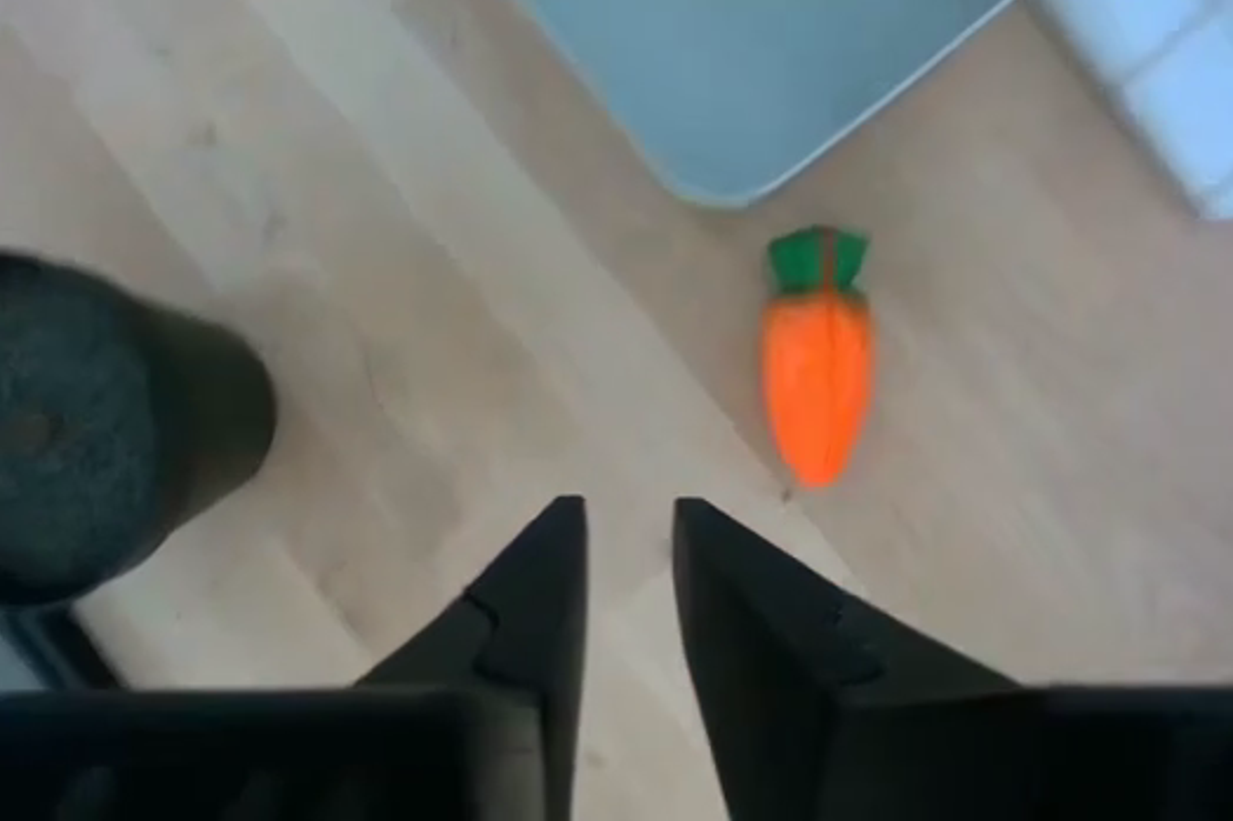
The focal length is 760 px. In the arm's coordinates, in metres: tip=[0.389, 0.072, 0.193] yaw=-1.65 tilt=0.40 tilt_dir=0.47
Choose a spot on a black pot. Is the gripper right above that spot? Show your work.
Black pot: pixel (212, 401)
Where the gripper would land: (701, 450)
Gap right in the picture ≈ -0.173 m
Gap up in the picture ≈ 0.019 m
Picture right, in the arm's axes = (cos(yaw), sin(yaw)) = (cos(-1.65), sin(-1.65)) = (-0.079, -0.997)
Picture up, in the arm's axes = (-sin(yaw), cos(yaw)) = (0.997, -0.079)
Move = gap right * picture right + gap up * picture up = -0.173 * (-0.079, -0.997) + 0.019 * (0.997, -0.079) = (0.033, 0.171) m
Target = tip + move = (0.389, 0.072) + (0.033, 0.171) = (0.422, 0.243) m
Length of the move = sqrt(0.033^2 + 0.171^2) = 0.174 m
Lined up (within 0.02 m)? 0.174 >= 0.02, so no
